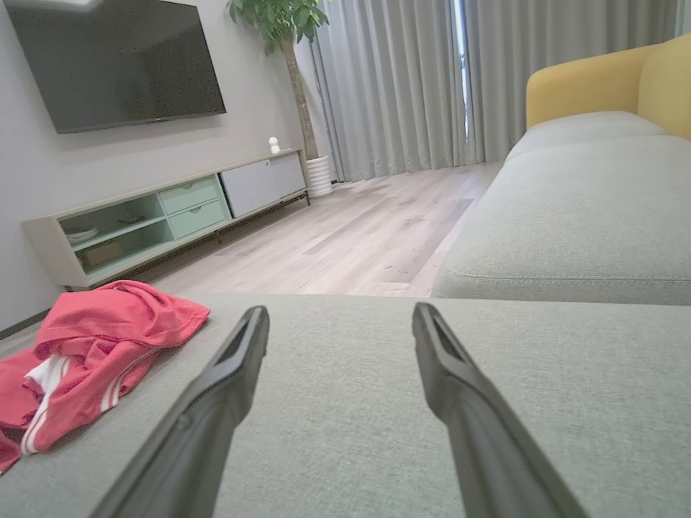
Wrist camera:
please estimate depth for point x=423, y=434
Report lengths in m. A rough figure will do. ~0.2 m.
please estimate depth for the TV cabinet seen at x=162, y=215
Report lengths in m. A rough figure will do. ~2.0 m.
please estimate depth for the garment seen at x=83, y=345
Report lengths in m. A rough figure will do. ~0.4 m.
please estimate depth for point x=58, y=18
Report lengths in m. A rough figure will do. ~1.8 m.
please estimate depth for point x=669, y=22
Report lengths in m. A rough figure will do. ~2.5 m.
